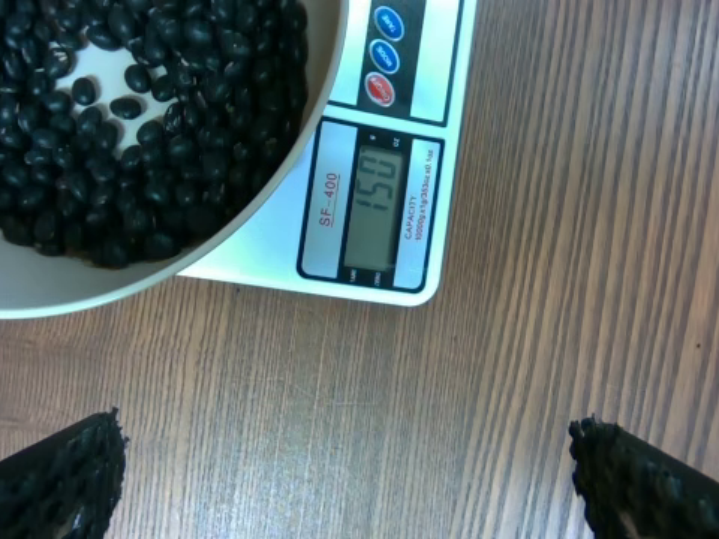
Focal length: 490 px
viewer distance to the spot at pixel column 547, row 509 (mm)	224
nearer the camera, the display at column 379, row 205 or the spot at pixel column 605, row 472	spot at pixel column 605, row 472
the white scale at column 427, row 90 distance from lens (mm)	207
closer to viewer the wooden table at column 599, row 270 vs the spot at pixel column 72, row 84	spot at pixel column 72, row 84
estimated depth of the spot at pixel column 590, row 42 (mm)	225
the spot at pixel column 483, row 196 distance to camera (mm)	223
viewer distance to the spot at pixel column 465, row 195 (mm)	222
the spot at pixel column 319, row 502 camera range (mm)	220
